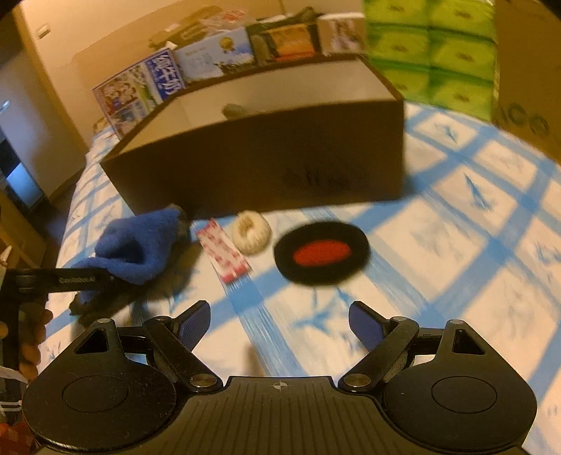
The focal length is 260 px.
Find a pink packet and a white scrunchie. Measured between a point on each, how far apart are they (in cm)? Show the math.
Pink packet: at (224, 255), depth ~ 26.5 cm
White scrunchie: at (251, 232), depth ~ 27.3 cm
Gap across the image ~ 3.6 cm
Depth gap = 27.3 - 26.5 = 0.8 cm
Total distance = sqrt(gap across the image**2 + depth gap**2) = sqrt(3.6**2 + 0.8**2) = 3.7 cm
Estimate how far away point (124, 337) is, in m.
0.080
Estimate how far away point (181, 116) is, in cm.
43.2
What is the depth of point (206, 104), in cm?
42.8
